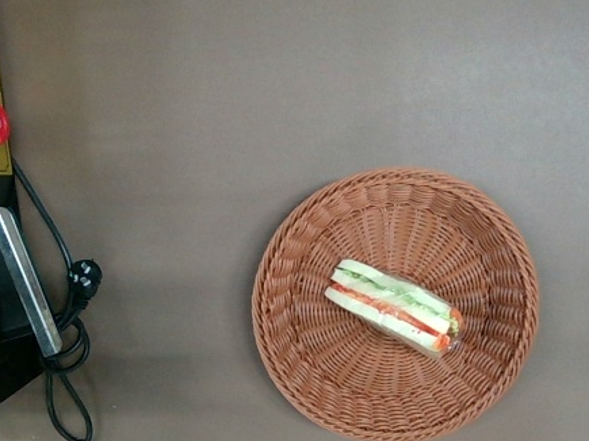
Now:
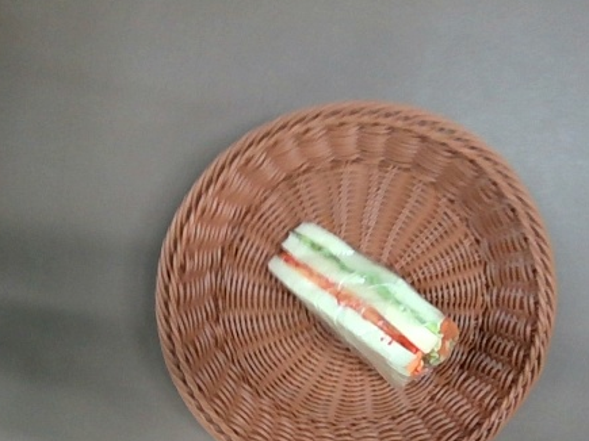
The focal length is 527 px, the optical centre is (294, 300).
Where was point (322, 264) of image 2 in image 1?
[363, 286]
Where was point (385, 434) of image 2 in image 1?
[437, 395]
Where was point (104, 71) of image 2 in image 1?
[183, 188]
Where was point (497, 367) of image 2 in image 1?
[507, 328]
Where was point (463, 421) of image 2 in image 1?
[491, 372]
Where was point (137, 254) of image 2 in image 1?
[231, 307]
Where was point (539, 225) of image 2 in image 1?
[508, 223]
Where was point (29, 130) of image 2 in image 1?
[140, 240]
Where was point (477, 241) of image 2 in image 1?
[470, 241]
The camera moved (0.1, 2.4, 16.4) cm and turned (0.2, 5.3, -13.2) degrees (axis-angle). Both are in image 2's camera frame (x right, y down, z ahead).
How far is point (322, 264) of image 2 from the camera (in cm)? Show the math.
In image 1: (363, 286)
Lens distortion: small
Corrected for the turn = (363, 286) rotated by (-0.2, -5.3, 13.2) degrees = (315, 298)
Disparity in y = 298 - 264 = 34 px
Pixels from centre = 298 - 300 = -2 px
Depth = (focal length · move down - pixels from centre · move ahead) / disparity = (527 · 2.4 - (-2) · 16.4) / 34 = (1264.8 - (-32.8)) / 34 = 1297.6 / 34 = 38.2 cm
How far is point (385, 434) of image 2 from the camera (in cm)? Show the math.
In image 1: (437, 395)
Lens distortion: small
Corrected for the turn = (437, 395) rotated by (-0.2, -5.3, 13.2) degrees = (361, 419)
Disparity in x = 361 - 385 = -24 px
Pixels from centre = 361 - 294 = 67 px
Depth = (focal length · move right - pixels from centre · move ahead) / disparity = (527 · 0.1 - 67 · 16.4) / (-24) = (52.7 - 1098.8) / (-24) = -1046.1 / (-24) = 43.6 cm
